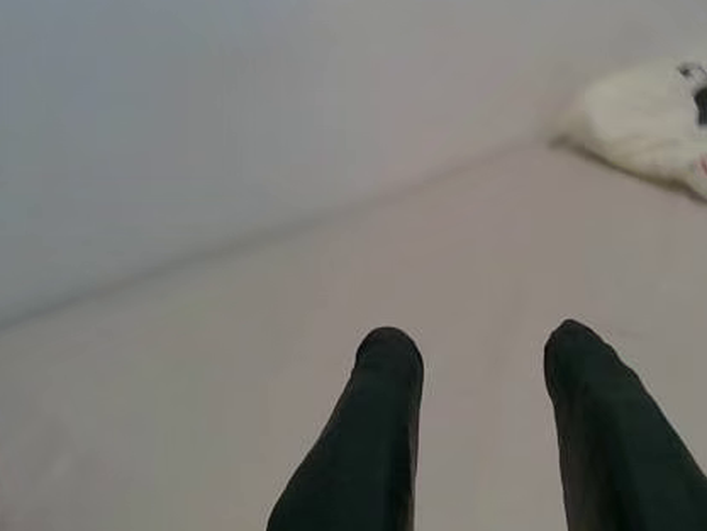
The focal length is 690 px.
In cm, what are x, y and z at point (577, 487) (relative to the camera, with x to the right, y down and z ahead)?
(2.7, 2.7, 8.1)

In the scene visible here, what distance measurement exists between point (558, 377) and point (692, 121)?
3.010 feet

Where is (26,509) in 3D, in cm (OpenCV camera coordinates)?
(-26.1, 19.6, 59.3)

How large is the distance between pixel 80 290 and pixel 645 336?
622 mm

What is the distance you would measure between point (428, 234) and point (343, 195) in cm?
13.4

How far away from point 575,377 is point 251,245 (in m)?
0.80

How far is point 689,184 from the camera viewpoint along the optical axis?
32.43 inches

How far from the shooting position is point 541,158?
3.130 feet

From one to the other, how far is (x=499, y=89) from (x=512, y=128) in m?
0.07

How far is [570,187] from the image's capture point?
0.88 metres

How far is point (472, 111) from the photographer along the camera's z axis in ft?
3.04

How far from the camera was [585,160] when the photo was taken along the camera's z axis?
0.93 meters

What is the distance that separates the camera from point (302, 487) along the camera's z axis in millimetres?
74

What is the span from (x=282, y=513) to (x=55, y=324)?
2.641ft

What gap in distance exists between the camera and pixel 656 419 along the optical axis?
7.6 centimetres

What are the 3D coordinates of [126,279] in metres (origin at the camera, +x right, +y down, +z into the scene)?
(-0.264, 0.015, 0.845)

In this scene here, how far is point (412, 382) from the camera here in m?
0.09

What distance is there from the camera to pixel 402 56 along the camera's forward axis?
85.2cm
